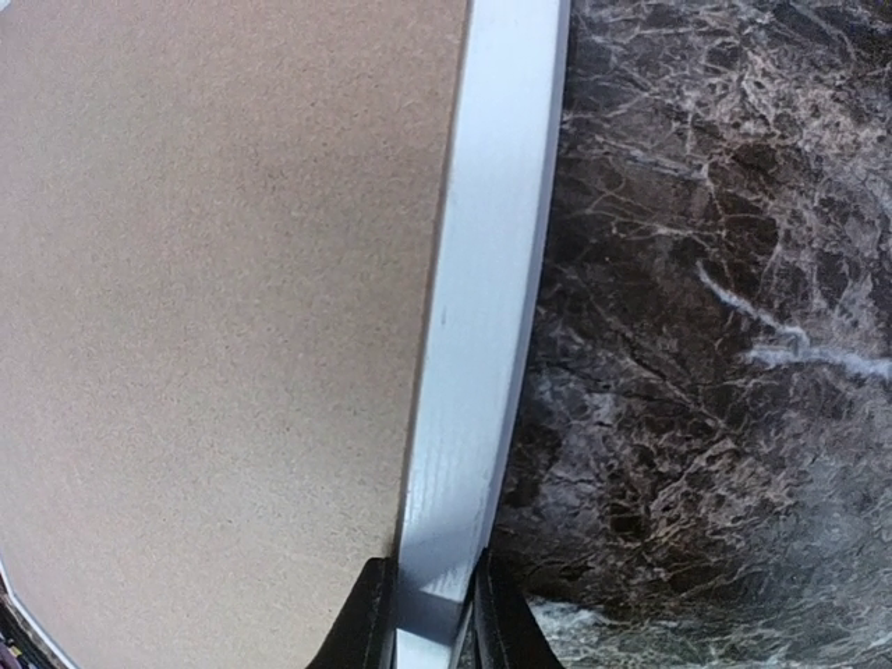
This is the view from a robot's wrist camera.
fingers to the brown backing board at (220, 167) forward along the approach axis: 0.05m
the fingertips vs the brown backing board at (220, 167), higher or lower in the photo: lower
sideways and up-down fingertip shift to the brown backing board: left by 0.05m, up by 0.08m
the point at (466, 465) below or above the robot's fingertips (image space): above
